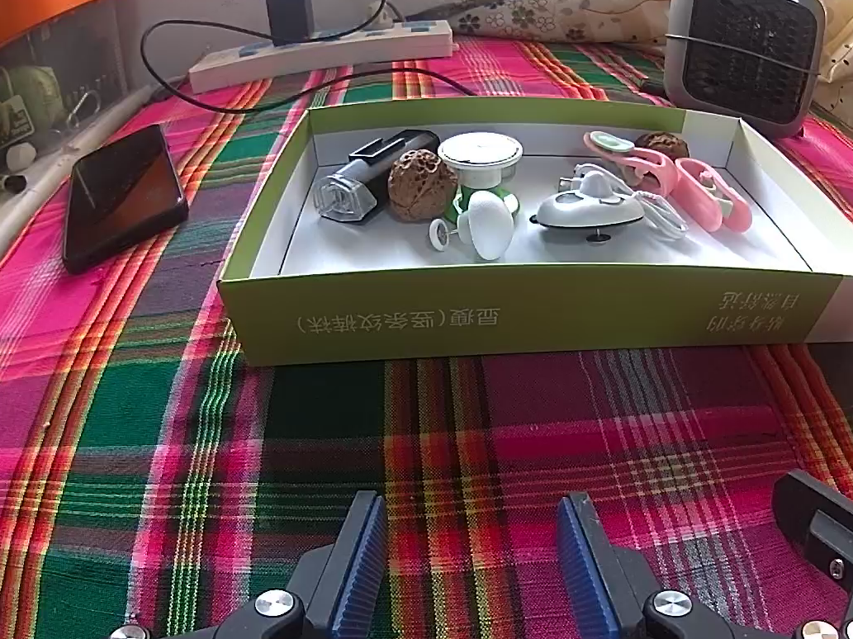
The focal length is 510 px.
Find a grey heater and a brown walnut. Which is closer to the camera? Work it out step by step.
Grey heater: at (744, 45), depth ≈ 26.5 cm
Brown walnut: at (421, 184), depth ≈ 19.2 cm
Compare the depths: 19.2 < 26.5
Answer: brown walnut
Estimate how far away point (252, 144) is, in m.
0.279
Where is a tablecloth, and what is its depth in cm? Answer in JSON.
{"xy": [82, 446], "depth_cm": 13.8}
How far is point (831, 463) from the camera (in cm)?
13.6
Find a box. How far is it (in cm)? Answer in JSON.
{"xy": [519, 316], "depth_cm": 14.8}
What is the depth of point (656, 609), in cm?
7.4
